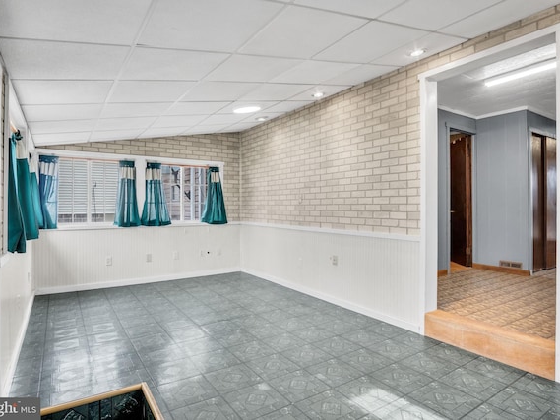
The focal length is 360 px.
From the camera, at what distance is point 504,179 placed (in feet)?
19.2

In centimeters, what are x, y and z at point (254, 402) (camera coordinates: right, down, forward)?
(-17, 131, 243)

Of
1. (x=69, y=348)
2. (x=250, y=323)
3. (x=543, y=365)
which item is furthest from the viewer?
(x=250, y=323)

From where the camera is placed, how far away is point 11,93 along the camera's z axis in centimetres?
276

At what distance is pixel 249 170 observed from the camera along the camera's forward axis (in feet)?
22.7

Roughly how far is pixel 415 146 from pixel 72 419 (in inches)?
136

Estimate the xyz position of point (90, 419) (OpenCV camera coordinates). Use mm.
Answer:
(-876, 968, 1672)

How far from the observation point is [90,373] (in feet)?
9.55

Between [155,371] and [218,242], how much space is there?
13.2 feet

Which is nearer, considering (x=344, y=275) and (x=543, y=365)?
(x=543, y=365)

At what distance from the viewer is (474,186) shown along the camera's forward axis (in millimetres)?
6253

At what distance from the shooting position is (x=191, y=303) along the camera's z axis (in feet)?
15.9

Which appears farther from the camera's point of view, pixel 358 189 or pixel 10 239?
pixel 358 189

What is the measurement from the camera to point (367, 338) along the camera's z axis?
3502 mm

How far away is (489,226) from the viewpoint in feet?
19.8

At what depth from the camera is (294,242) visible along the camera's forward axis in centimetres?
562

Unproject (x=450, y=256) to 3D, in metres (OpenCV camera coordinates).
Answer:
(3.04, 0.83, 6.33)

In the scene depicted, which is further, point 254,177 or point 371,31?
point 254,177

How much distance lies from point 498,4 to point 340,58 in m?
1.29

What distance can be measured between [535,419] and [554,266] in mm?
5072

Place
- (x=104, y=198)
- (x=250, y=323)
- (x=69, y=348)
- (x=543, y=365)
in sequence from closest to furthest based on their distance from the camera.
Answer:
(x=543, y=365) → (x=69, y=348) → (x=250, y=323) → (x=104, y=198)

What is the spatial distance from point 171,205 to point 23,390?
4196 millimetres

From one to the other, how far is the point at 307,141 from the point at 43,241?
417 cm
